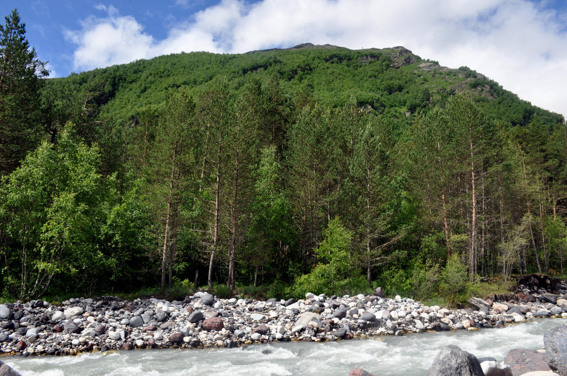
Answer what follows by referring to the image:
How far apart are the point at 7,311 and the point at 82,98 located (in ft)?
69.8

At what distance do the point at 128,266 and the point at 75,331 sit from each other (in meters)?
10.1

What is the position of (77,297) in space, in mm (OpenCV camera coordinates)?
(-12480, 6662, 19578)

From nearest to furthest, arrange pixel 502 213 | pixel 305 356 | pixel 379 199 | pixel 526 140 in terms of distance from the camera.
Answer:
pixel 305 356, pixel 379 199, pixel 502 213, pixel 526 140

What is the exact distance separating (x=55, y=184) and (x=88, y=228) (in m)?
3.28

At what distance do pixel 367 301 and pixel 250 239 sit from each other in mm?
10307

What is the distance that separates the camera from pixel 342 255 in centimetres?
2403

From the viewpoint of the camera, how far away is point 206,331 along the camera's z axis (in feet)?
51.2

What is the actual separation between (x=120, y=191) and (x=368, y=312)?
2593cm

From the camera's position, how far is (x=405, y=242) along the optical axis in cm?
3189

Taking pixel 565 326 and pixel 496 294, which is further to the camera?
pixel 496 294

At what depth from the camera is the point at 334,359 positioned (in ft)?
42.3

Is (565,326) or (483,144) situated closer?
(565,326)

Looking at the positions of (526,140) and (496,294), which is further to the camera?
(526,140)

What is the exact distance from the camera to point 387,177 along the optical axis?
27.8 m

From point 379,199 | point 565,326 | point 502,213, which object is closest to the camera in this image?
point 565,326

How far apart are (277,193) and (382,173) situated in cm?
984

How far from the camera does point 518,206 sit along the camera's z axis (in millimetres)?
39406

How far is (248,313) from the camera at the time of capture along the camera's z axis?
18.4 metres

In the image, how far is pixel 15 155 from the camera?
22578mm

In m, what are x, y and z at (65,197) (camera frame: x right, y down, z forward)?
(-12.39, 0.57, 18.41)

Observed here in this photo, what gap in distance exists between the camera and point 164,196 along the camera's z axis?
2403 cm

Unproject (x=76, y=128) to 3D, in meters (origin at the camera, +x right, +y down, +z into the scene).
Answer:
(-17.75, -5.07, 27.72)
